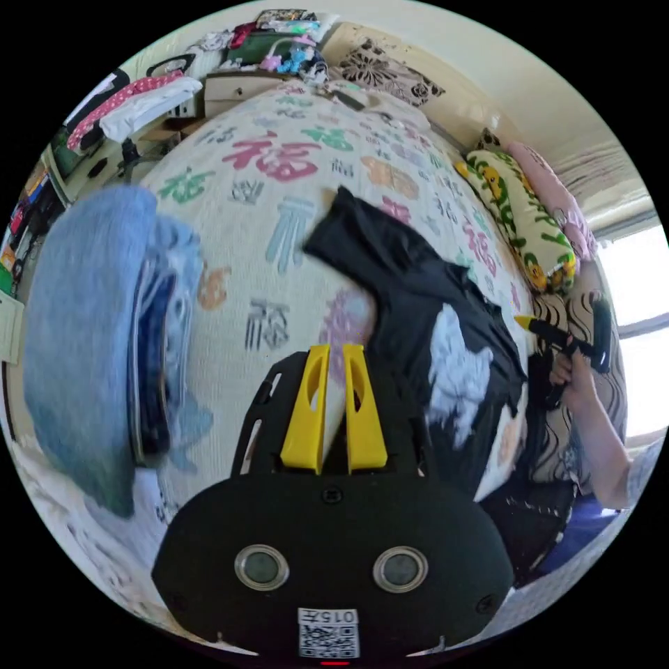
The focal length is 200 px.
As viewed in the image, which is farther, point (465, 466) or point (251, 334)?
point (465, 466)

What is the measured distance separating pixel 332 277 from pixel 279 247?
0.345 feet

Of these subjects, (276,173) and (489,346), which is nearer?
(276,173)

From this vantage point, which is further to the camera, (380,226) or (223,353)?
(380,226)

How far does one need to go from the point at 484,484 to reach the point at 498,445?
0.14 m

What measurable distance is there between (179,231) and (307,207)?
0.25 m

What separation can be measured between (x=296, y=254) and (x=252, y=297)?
0.350 feet

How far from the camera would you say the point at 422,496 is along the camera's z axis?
44mm

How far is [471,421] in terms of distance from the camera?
1.339 feet

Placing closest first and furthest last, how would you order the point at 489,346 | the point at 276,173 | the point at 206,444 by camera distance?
1. the point at 206,444
2. the point at 276,173
3. the point at 489,346

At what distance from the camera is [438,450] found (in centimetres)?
34.9

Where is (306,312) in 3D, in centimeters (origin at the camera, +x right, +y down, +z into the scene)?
(-4.7, -4.5, 30.1)

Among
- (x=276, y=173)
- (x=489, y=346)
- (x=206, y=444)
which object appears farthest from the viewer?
(x=489, y=346)

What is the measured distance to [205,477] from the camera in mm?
207

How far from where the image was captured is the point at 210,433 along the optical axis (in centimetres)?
22.5

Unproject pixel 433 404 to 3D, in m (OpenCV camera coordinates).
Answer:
(0.202, 0.131, 0.366)

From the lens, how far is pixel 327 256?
0.33 meters

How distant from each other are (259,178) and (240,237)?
0.17 m

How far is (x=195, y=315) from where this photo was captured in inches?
9.38

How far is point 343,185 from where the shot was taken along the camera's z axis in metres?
0.38

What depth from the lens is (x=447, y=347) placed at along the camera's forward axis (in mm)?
404

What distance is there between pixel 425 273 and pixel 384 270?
111mm

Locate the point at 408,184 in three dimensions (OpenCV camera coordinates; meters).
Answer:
(0.229, -0.506, 0.484)
